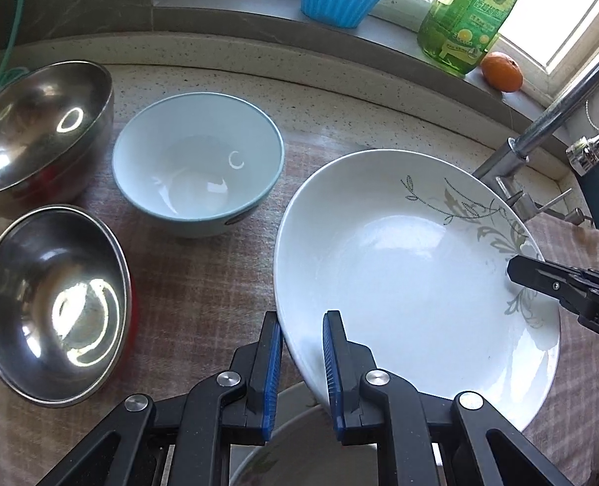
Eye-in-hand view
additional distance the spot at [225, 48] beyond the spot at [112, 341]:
0.162 metres.
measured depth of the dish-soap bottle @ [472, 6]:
0.243 metres.
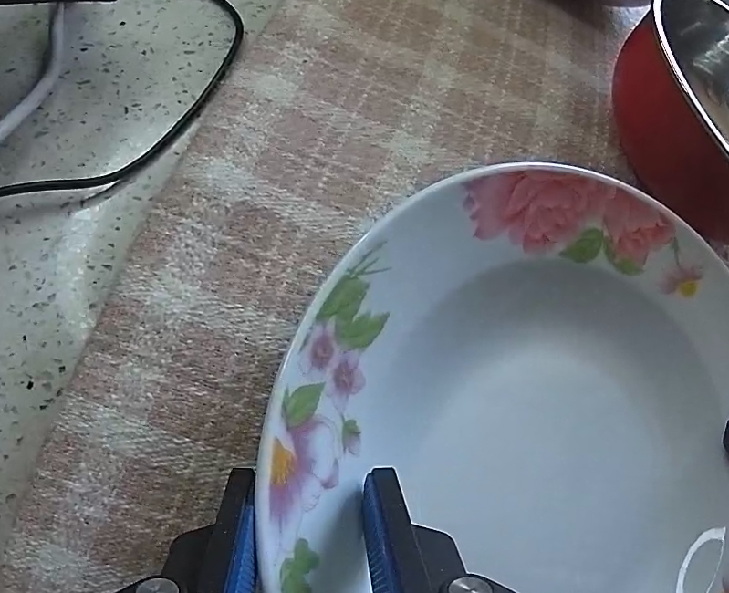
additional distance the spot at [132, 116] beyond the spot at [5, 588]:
0.090 metres.
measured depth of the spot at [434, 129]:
0.189 metres.
